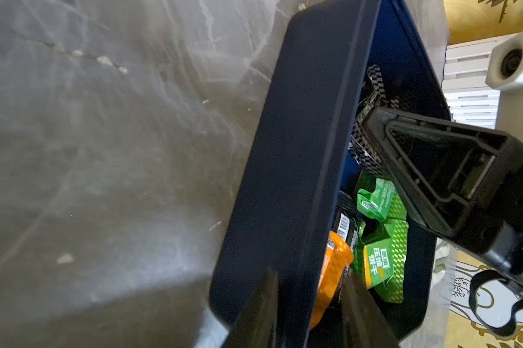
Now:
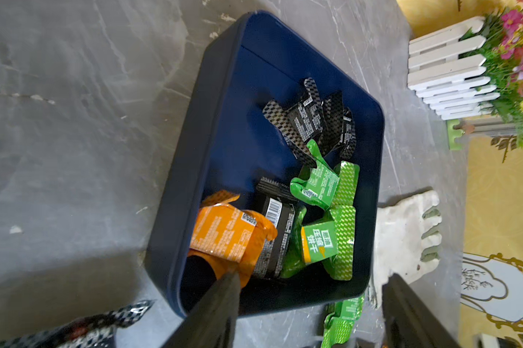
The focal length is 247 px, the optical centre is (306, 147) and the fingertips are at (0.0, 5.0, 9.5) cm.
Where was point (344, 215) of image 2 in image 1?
[396, 231]
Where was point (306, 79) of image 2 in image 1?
[371, 66]
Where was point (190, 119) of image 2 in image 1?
[273, 110]
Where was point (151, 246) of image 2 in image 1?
[220, 273]
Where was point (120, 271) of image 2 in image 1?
[187, 306]
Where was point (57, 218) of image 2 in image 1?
[118, 239]
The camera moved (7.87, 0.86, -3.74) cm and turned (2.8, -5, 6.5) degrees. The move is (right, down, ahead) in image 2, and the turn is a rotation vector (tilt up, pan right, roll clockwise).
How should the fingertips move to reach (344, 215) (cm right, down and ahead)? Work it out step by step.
In image 1: (396, 231)
Lens distortion: small
Corrected for the turn = (396, 231) rotated by (-2.8, 5, -6.5) degrees = (433, 236)
Shift in x = 433 - 344 = 89 px
Pixels from centre = 433 - 306 = 127 px
Depth = (focal length * move right - pixels from centre * move ahead) / shift = (247 * 7.87 - 127 * (-3.74)) / 89 = (1943.89 - (-474.98)) / 89 = 2418.87 / 89 = 27.2 cm
Right of the camera ~ 4.2 cm
Down from the camera ~ 7.0 cm
Offset = (right, down, depth) - fingertips = (4.2, 7.0, 27.2) - (0.0, 5.0, 9.5) = (4.2, 2.0, 17.7) cm
Would closing now pinch that exact spot? no
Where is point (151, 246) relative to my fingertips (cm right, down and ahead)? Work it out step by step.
In image 1: (220, 273)
Lens distortion: small
Corrected for the turn = (220, 273) rotated by (-2.8, 5, -6.5) degrees = (257, 293)
Shift in x = 257 - 151 = 106 px
Pixels from centre = 257 - 306 = -49 px
Depth = (focal length * move right - pixels from centre * move ahead) / shift = (247 * 7.87 - (-49) * (-3.74)) / 106 = (1943.89 - 183.26) / 106 = 1760.63 / 106 = 16.6 cm
Right of the camera ~ -10.4 cm
Down from the camera ~ 6.3 cm
Offset = (right, down, depth) - fingertips = (-10.4, 6.3, 16.6) - (0.0, 5.0, 9.5) = (-10.4, 1.3, 7.1) cm
Would closing now pinch that exact spot? no
